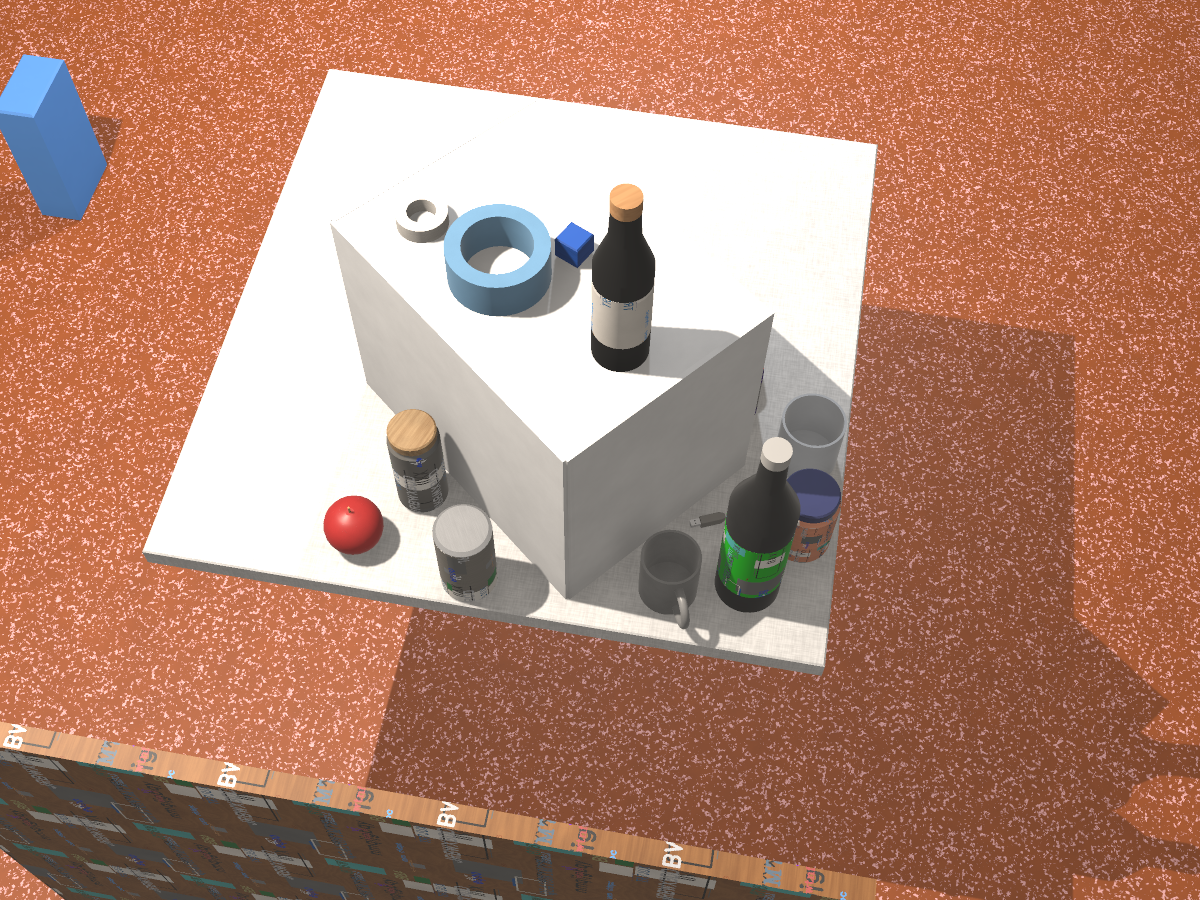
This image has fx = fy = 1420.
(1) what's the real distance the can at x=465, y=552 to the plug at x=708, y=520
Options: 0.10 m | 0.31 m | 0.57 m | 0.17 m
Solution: 0.31 m
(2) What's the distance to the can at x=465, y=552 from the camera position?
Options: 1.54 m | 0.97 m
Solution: 1.54 m
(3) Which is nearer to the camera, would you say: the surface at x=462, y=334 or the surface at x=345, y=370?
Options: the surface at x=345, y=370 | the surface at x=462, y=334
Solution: the surface at x=462, y=334
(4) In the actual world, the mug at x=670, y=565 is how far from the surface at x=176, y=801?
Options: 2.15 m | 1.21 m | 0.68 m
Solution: 0.68 m
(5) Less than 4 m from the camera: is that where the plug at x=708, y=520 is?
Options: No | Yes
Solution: Yes
